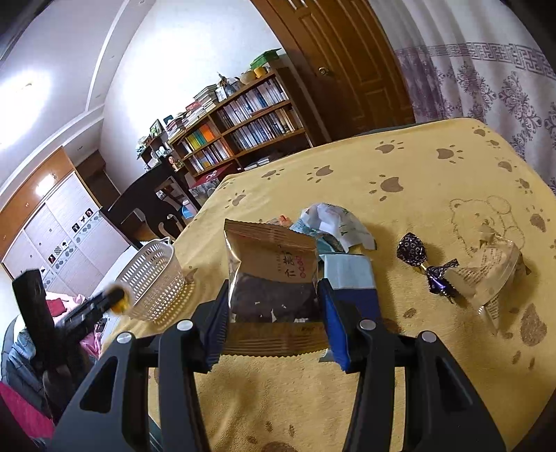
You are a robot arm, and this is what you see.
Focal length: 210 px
[request] the brown packet at (275, 314) how wide
[reply] 44 millimetres
[request] I'm trying to tell which is farther from the camera, the brown packet at (275, 314) or the basket at (163, 289).
[reply] the basket
[request] The yellow cloth at (433, 181) from the basket at (163, 289), distance?
[reply] 462 millimetres
